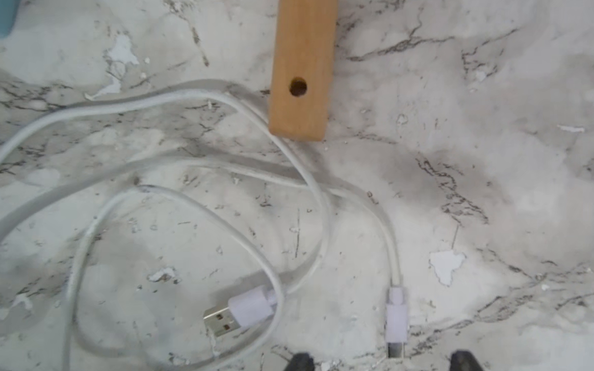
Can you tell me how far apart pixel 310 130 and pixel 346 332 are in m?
0.088

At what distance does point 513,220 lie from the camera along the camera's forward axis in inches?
5.50

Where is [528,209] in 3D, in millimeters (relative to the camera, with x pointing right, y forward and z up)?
(106, 138, -10)

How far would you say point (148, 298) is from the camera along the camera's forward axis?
0.171 meters

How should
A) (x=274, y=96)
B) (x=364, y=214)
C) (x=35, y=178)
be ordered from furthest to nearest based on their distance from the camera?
(x=35, y=178)
(x=364, y=214)
(x=274, y=96)

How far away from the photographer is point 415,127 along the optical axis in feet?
0.475

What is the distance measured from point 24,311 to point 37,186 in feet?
0.169

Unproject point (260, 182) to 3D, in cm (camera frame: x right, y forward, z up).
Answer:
(-1.5, 15.9, 0.1)

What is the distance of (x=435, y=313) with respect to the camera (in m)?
0.149

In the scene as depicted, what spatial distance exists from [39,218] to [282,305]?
0.112m

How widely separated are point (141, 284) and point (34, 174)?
0.205 feet

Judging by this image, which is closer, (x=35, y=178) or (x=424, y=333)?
(x=424, y=333)

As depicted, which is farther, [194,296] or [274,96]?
[194,296]

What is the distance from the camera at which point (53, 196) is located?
175 mm

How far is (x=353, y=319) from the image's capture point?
0.510 feet

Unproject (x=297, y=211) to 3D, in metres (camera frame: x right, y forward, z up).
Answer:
(0.001, 0.157, -0.011)

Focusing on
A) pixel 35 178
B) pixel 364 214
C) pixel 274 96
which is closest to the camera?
pixel 274 96

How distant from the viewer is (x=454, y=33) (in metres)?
0.139

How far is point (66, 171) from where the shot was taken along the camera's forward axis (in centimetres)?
17.3

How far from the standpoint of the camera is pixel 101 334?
6.91 inches

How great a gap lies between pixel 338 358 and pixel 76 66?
0.165 m

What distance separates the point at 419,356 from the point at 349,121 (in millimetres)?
106
